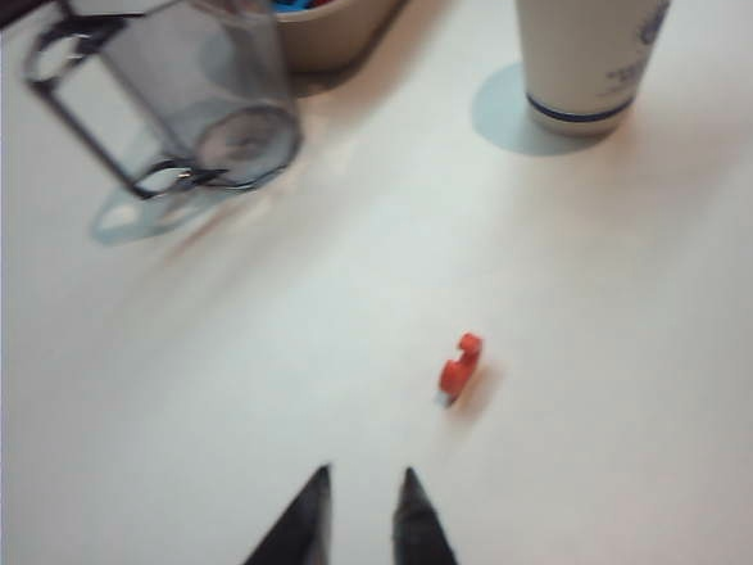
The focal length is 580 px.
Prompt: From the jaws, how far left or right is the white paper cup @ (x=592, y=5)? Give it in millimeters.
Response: About 71 mm to the right, I think.

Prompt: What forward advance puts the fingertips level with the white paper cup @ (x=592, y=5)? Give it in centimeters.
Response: About 17.1 cm.

